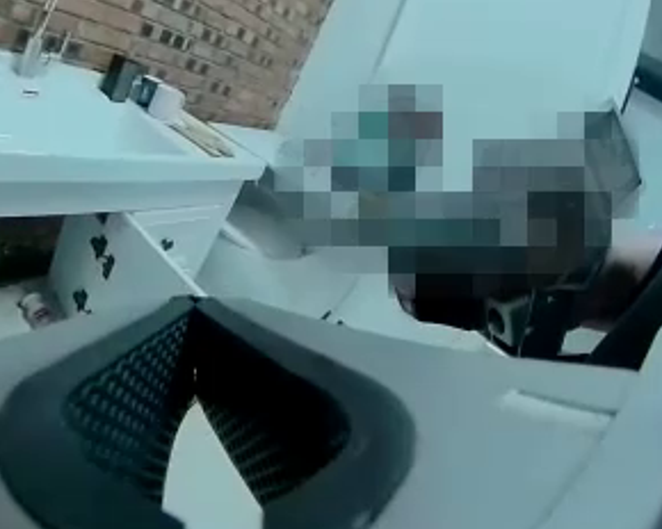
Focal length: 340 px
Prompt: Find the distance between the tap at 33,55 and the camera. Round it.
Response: 19 inches.

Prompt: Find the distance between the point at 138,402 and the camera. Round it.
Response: 3 inches.

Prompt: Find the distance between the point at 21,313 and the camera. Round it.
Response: 27 inches.

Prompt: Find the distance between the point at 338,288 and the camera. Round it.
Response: 53 inches.

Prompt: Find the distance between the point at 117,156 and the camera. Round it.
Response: 18 inches.

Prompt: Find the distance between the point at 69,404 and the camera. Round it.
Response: 2 inches.

